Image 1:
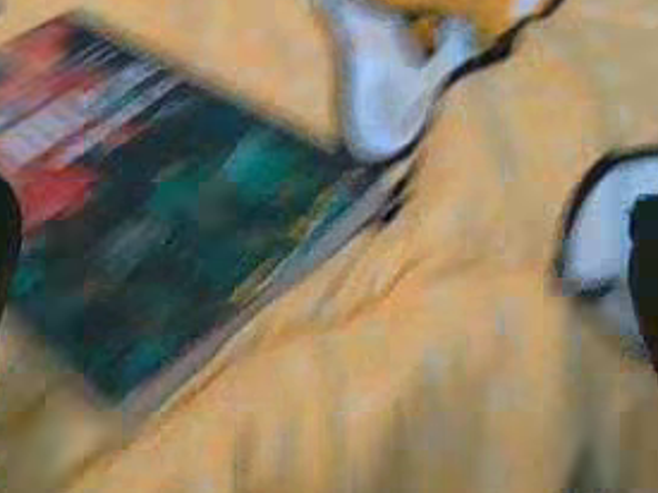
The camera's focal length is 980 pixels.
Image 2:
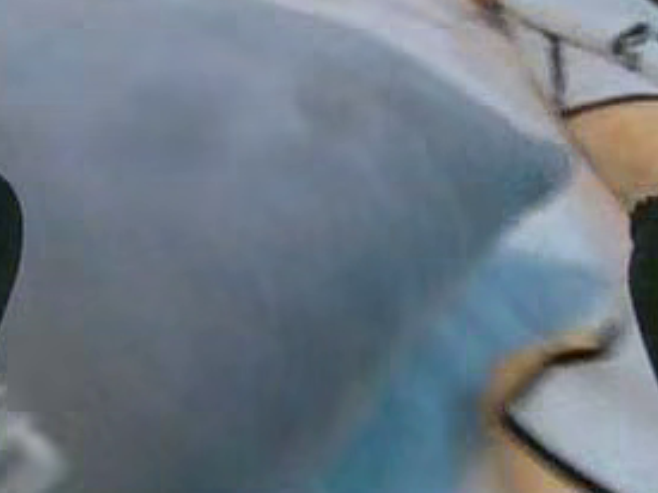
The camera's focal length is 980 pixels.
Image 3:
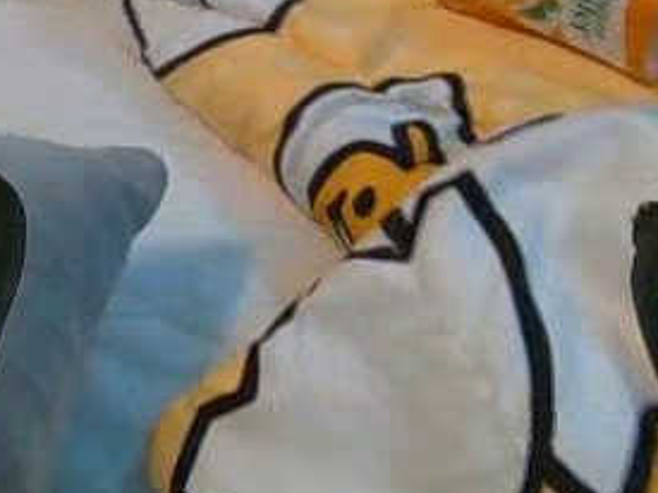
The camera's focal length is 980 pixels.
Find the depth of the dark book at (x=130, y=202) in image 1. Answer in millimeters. 363 mm.
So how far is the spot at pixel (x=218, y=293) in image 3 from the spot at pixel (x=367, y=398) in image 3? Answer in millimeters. 116 mm.
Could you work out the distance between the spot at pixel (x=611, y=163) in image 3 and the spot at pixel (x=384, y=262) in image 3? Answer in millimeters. 64 mm.
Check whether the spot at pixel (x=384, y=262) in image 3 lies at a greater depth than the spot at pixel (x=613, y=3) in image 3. Nope.
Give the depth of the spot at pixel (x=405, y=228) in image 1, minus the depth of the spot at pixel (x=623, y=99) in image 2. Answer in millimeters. -101 mm.
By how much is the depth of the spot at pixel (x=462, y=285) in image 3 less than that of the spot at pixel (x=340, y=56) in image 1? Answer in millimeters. 166 mm.
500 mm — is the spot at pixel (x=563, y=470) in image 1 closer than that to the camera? Yep.
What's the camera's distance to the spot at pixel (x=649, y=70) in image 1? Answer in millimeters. 397 mm.
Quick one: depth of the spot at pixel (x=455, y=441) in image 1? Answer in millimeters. 307 mm.
